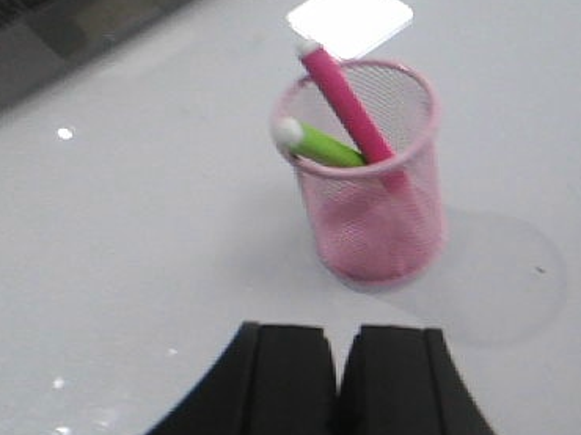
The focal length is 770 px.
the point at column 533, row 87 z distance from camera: 527 mm
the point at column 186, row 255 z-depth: 495 mm
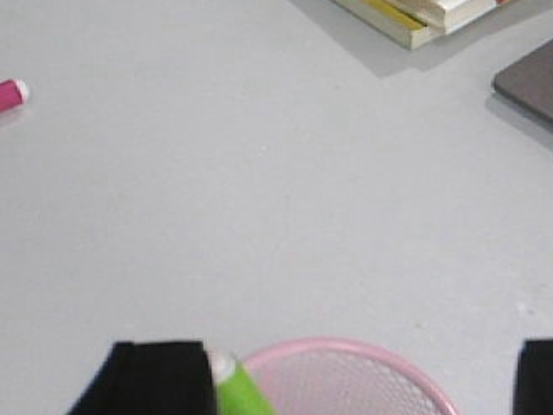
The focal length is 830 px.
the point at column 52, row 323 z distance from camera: 397 mm
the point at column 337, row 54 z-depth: 558 mm
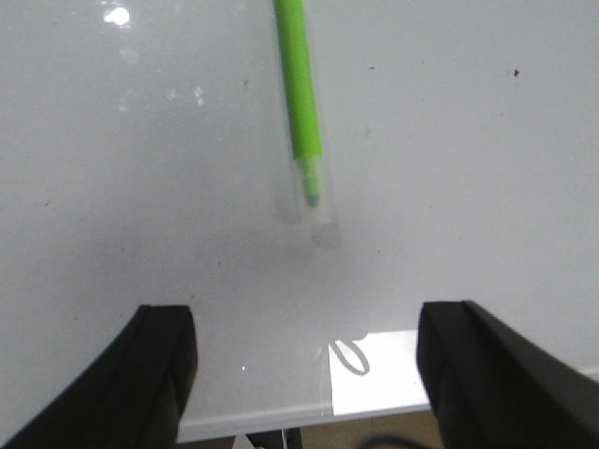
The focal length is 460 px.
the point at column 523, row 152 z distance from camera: 265 mm
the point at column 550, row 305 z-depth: 256 mm
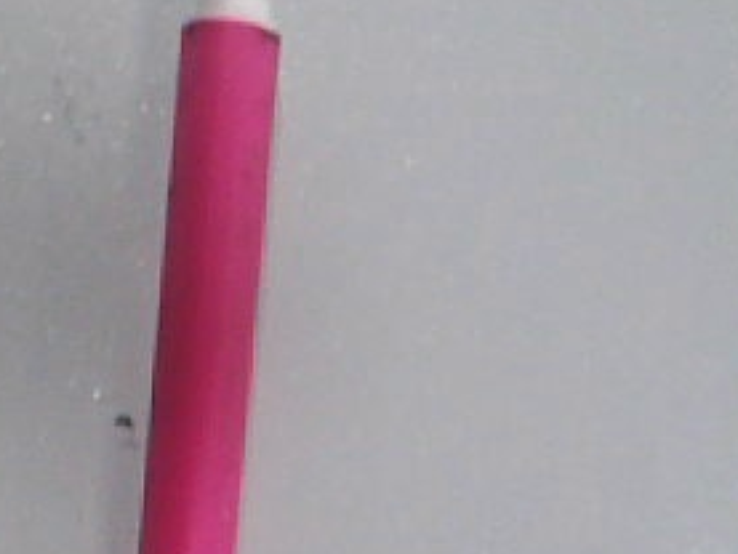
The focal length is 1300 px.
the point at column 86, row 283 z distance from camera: 216 mm
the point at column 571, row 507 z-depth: 222 mm
